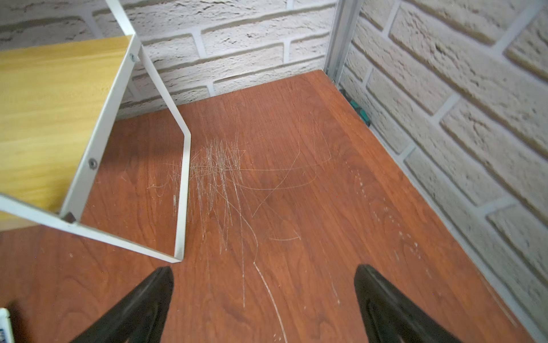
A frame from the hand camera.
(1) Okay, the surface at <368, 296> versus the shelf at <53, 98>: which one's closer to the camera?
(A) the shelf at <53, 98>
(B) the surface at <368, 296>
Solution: B
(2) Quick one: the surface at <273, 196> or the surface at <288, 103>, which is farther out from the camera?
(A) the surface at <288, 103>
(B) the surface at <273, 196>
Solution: A
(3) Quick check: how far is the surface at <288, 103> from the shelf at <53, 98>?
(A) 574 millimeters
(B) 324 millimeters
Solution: B
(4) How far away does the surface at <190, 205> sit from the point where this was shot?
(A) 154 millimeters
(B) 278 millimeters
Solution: B
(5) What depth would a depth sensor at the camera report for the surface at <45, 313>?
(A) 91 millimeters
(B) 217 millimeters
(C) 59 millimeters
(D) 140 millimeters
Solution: B
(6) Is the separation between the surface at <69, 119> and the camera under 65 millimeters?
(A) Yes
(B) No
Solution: B
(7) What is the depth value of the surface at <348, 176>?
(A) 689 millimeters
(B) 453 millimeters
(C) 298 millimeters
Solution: C
